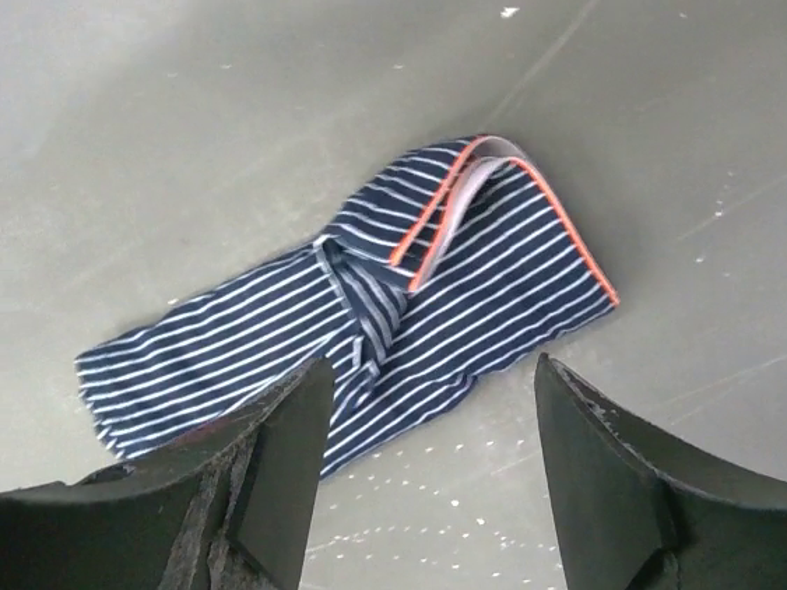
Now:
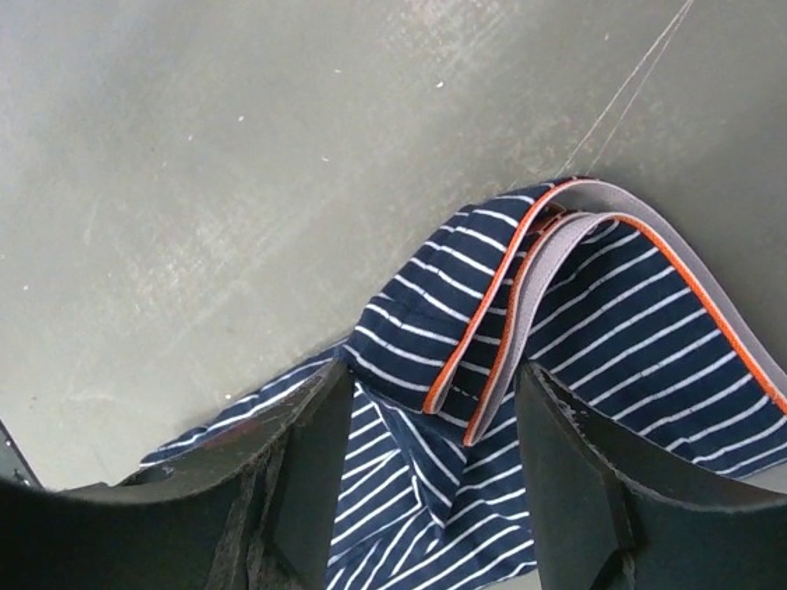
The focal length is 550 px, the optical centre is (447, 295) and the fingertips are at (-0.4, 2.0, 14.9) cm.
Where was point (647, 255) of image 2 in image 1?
[529, 186]
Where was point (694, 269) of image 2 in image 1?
[555, 196]
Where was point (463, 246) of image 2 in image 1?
[408, 179]
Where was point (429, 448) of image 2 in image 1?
[375, 314]
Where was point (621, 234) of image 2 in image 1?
[514, 171]
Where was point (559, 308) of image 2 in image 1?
[471, 220]
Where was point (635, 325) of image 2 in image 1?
[518, 230]
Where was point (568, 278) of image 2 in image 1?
[479, 201]
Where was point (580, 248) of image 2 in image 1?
[489, 180]
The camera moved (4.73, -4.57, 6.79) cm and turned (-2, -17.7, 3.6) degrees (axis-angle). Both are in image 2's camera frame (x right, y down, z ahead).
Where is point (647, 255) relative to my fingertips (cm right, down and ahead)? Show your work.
In image 1: (529, 186)
Lens distortion: small
Corrected for the turn = (529, 186) rotated by (2, 17.7, -3.6) degrees = (710, 142)
Parallax in y = 142 - 255 = -113 px
Pixels from centre = 142 - 295 = -153 px
Depth = (focal length * move down - pixels from centre * move ahead) / parallax = (550 * (-4.57) - (-153) * 6.79) / (-113) = (-2513.5 - (-1038.87)) / (-113) = -1474.63 / (-113) = 13.0 cm
Right of the camera = (x - centre x) * depth / focal length = (647 - 447) * 13.0 / 550 = 4.7 cm
Down from the camera = (y - centre y) * depth / focal length = (255 - 295) * 13.0 / 550 = -0.9 cm
Offset = (right, down, depth) - fingertips = (4.7, -0.9, 13.0) - (-0.4, 2.0, 14.9) = (5.1, -2.9, -1.9) cm
Between the fingers? no
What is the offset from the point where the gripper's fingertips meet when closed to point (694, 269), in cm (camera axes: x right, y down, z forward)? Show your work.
In image 1: (555, 196)
Lens distortion: small
Corrected for the turn = (555, 196) rotated by (2, 17.7, -3.6) degrees = (743, 150)
Parallax in y = 150 - 269 = -119 px
Pixels from centre = 150 - 295 = -145 px
Depth = (focal length * move down - pixels from centre * move ahead) / parallax = (550 * (-4.57) - (-145) * 6.79) / (-119) = (-2513.5 - (-984.55)) / (-119) = -1528.95 / (-119) = 12.8 cm
Right of the camera = (x - centre x) * depth / focal length = (694 - 447) * 12.8 / 550 = 5.7 cm
Down from the camera = (y - centre y) * depth / focal length = (269 - 295) * 12.8 / 550 = -0.6 cm
Offset = (right, down, depth) - fingertips = (5.7, -0.6, 12.8) - (-0.4, 2.0, 14.9) = (6.1, -2.6, -2.1) cm
Between the fingers? no
